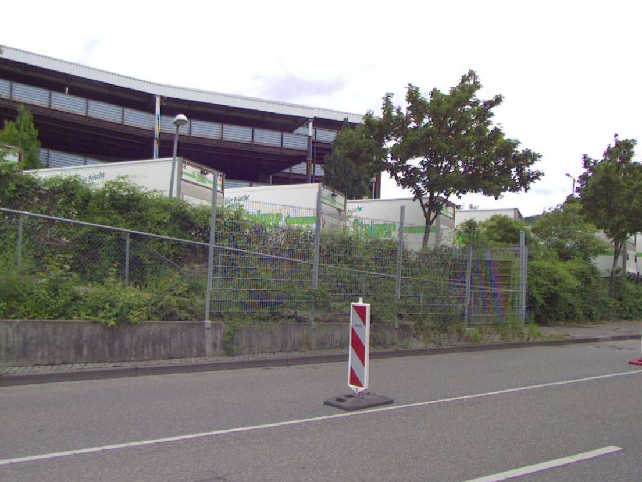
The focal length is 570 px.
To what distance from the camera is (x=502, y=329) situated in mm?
15819

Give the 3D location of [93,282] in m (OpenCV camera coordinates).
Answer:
(-4.00, 0.68, 9.65)

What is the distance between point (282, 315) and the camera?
36.9 feet

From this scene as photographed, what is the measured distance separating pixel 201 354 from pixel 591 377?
21.5 feet

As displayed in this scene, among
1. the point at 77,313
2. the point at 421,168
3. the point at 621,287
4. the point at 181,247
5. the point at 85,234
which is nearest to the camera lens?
the point at 77,313

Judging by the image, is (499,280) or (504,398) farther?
(499,280)

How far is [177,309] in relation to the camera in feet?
32.8

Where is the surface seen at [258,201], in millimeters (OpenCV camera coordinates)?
(-2377, -1414, 21418)

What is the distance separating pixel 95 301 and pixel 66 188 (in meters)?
3.86

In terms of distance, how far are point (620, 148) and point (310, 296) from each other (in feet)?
78.4

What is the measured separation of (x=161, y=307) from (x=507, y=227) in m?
16.5

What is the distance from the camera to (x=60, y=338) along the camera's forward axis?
8.50 metres

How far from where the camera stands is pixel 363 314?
7.28 m

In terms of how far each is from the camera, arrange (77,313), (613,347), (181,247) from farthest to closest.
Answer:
1. (613,347)
2. (181,247)
3. (77,313)

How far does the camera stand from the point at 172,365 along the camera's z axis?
909 centimetres

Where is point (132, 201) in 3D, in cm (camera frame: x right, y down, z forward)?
(-427, -88, 1265)

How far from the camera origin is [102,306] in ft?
29.8

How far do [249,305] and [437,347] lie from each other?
16.1 ft

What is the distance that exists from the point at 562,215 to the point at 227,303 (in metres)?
19.6

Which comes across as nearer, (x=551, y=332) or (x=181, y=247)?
(x=181, y=247)

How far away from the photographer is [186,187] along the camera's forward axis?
17083mm

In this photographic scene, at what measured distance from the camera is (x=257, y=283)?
36.9 feet
